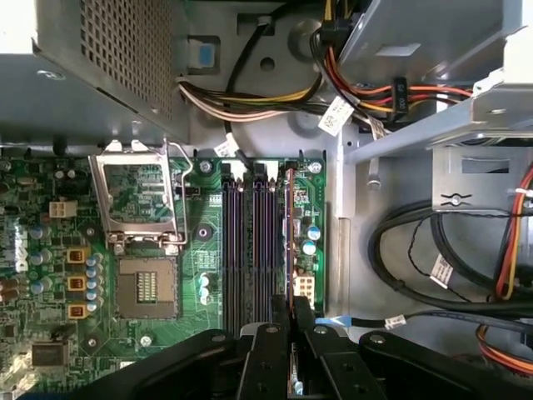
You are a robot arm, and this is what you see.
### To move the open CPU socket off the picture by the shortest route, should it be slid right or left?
Left.

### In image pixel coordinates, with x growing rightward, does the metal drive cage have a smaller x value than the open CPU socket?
No.

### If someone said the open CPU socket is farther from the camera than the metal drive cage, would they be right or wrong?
Right.

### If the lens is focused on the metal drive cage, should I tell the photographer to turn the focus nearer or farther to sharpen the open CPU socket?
Farther.

